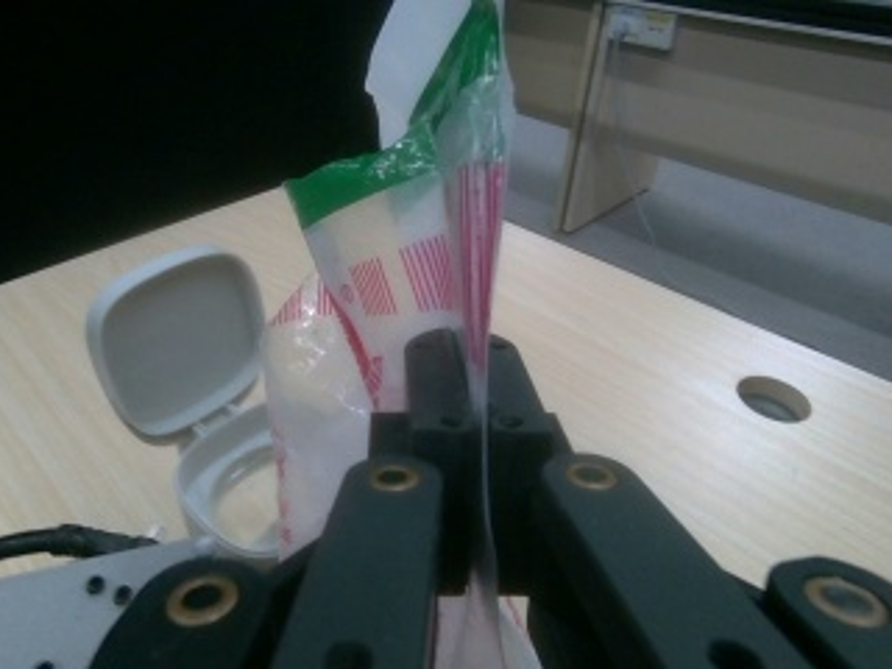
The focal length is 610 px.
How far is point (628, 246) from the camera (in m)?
1.943
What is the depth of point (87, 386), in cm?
43.9
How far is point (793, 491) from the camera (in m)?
0.376
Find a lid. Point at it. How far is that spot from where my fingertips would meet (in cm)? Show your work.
Where the fingertips would meet: pixel (445, 369), depth ≈ 11.2 cm
Lid: pixel (174, 316), depth ≈ 24.4 cm
Ahead = object depth - fingertip depth = 24.4 - 11.2 = 13.2 cm
Right of the fingertips ≈ -9.9 cm
Down from the fingertips ≈ -1.4 cm
Distance = √(ahead² + right² + down²) = √(13.2² + (-9.9)² + (-1.4)²) = 16.6 cm
